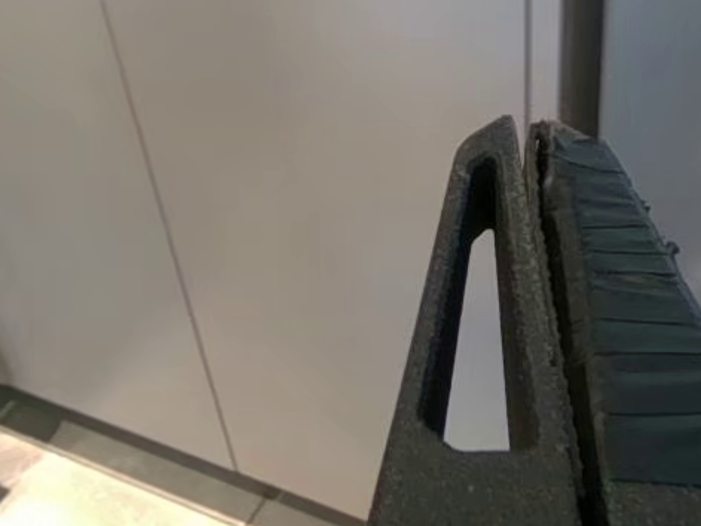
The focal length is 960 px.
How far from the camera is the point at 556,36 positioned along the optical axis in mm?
514

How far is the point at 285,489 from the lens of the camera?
3.508 ft

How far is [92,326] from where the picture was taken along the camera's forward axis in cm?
96.1

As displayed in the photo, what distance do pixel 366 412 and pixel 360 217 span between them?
0.215 metres

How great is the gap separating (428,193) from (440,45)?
4.39 inches

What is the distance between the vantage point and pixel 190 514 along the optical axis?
1.085 metres

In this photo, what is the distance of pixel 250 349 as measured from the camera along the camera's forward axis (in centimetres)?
85.4

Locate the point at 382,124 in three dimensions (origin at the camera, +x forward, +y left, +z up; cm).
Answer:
(61.4, -2.1, 9.1)

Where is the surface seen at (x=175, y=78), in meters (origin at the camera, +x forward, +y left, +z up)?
(0.682, 0.123, 0.132)

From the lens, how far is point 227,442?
3.205ft

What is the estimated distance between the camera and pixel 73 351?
1011mm

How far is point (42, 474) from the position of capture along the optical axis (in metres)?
1.143

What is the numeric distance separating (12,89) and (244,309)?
257 mm

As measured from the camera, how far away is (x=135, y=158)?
2.502 feet

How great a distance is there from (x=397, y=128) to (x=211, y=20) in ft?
0.471

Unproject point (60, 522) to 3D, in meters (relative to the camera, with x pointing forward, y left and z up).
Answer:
(1.105, 0.316, -0.282)
